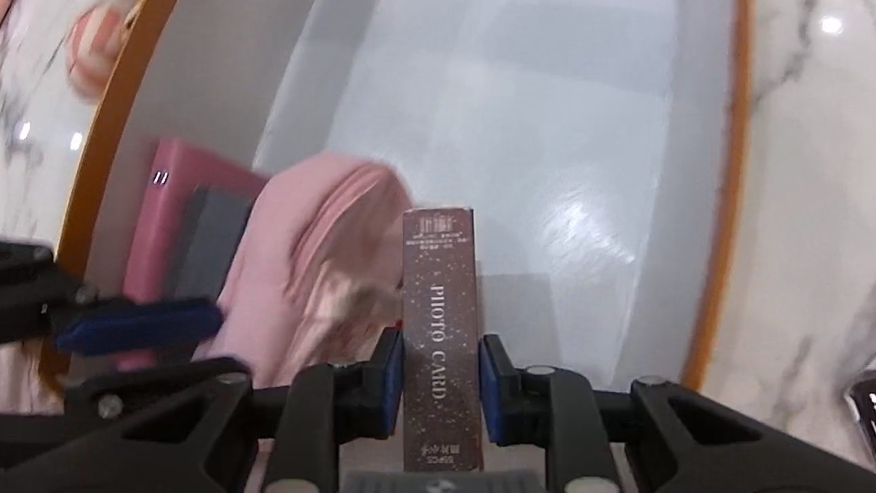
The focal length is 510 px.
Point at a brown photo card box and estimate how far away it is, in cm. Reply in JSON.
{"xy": [440, 330], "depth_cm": 13.1}
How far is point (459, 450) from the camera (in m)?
0.119
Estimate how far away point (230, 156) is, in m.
0.273
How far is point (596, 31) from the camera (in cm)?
27.5
